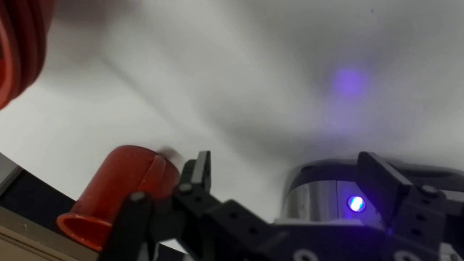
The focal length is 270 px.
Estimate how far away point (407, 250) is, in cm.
7.5
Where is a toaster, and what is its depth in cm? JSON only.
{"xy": [313, 199], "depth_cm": 18.9}
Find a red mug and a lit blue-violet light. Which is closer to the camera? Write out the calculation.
Red mug: pixel (123, 181), depth ≈ 23.6 cm
Lit blue-violet light: pixel (356, 204), depth ≈ 17.7 cm
Compare the depths: 17.7 < 23.6
Closer to the camera: lit blue-violet light
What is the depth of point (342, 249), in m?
0.09
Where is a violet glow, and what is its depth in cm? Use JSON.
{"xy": [349, 83], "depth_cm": 16.4}
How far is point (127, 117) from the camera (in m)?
0.24
